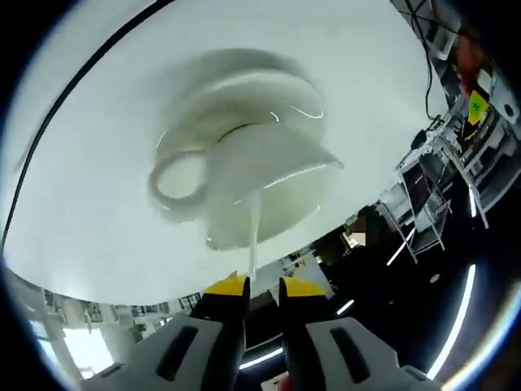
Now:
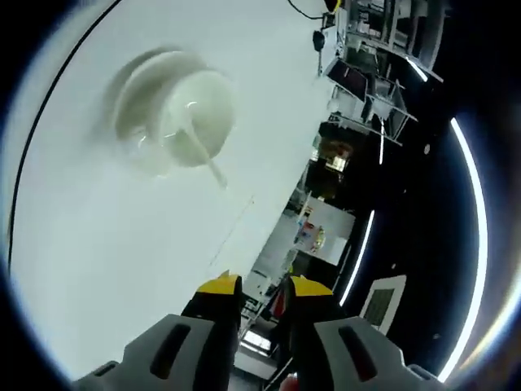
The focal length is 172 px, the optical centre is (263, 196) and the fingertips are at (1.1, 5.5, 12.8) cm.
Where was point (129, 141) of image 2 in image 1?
[171, 154]
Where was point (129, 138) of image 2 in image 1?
[174, 152]
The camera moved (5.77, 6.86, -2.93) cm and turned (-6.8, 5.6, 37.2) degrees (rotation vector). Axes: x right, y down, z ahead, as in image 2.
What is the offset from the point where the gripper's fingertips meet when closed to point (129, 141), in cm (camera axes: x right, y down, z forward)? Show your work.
In image 1: (171, 154)
Lens distortion: too large to triangulate
Depth ≈ 13.8 cm
Right of the camera ≈ -14.8 cm
Down from the camera ≈ -6.1 cm
Offset = (right, down, depth) − fingertips = (-14.8, -6.1, 13.8) − (1.1, 5.5, 12.8) = (-15.9, -11.6, 1.0) cm
Is that point where the fingertips would close? no
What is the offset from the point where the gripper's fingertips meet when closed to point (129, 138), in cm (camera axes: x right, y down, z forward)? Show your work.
In image 1: (174, 152)
Lens distortion: too large to triangulate
Depth ≈ 13.7 cm
Right of the camera ≈ -14.6 cm
Down from the camera ≈ -6.3 cm
Offset = (right, down, depth) − fingertips = (-14.6, -6.3, 13.7) − (1.1, 5.5, 12.8) = (-15.7, -11.8, 0.9) cm
Is that point where the fingertips would close? no
